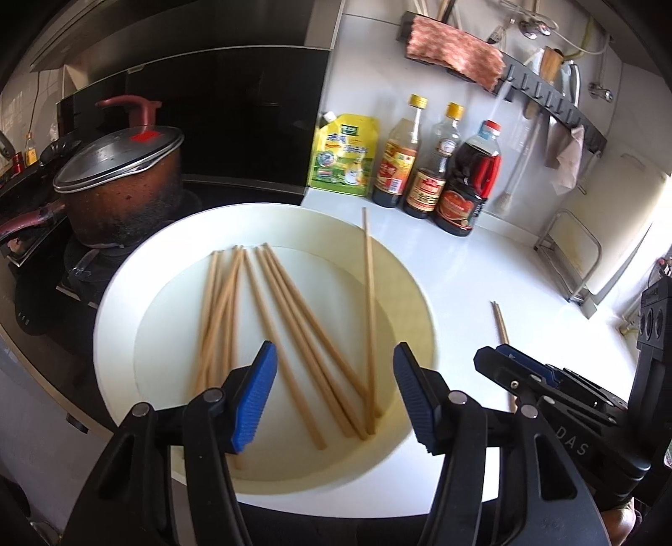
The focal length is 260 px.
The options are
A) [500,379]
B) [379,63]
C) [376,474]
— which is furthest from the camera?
[379,63]

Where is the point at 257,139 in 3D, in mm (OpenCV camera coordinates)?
(-152, -276, 429)

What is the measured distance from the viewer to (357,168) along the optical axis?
1.649ft

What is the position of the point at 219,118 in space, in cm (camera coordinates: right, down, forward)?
(-23.0, -32.3, 39.5)

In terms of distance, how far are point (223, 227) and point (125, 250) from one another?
13.5cm

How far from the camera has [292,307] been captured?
256 millimetres

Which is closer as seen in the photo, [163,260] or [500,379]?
[500,379]

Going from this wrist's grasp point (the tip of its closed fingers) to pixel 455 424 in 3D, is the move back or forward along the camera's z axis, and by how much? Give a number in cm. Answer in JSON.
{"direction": "back", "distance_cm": 6.7}

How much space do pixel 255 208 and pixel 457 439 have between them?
291mm

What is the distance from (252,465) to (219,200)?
438 mm

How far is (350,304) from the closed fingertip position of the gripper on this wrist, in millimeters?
149

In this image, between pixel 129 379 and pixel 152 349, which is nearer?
pixel 129 379

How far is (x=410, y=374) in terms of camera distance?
0.09 m

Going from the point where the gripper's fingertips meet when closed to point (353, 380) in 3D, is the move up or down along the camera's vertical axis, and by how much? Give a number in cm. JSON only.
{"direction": "down", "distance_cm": 5.1}

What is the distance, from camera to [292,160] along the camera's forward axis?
458 mm

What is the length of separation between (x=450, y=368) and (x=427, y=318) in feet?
0.35

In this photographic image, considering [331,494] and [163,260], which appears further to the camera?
[163,260]

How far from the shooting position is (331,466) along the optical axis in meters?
0.15

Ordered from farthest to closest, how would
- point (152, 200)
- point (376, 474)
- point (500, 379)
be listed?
point (152, 200)
point (376, 474)
point (500, 379)

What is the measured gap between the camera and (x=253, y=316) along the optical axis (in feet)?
0.79

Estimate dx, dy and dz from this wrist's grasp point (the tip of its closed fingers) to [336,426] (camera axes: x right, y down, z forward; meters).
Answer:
(0.001, 0.080, 0.051)

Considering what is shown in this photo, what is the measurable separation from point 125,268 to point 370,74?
52.7 centimetres

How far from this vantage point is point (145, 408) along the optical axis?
6.1 centimetres

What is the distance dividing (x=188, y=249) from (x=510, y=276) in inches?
22.43

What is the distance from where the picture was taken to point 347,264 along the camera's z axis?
1.017 feet

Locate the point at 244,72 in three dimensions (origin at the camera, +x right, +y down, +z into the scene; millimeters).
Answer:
(-166, -381, 332)

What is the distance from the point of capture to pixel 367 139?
1.569 ft
